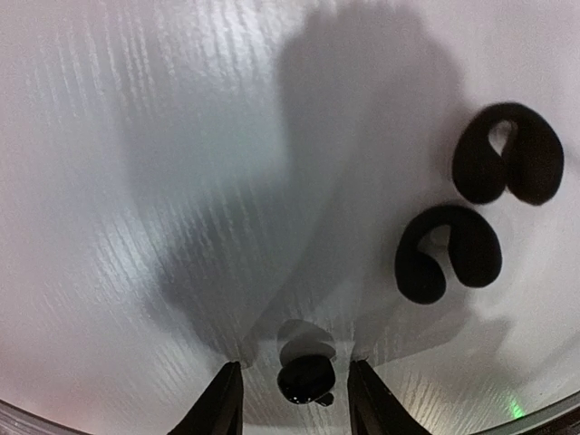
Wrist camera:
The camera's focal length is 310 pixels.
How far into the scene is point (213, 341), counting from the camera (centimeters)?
Depth: 9.1 centimeters.
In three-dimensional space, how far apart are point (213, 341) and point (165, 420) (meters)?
It comes to 0.082 meters.
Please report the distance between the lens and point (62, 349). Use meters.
It's roughly 0.105 meters from the lens.
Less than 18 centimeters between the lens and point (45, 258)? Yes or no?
Yes
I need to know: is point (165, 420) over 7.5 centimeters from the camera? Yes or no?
Yes
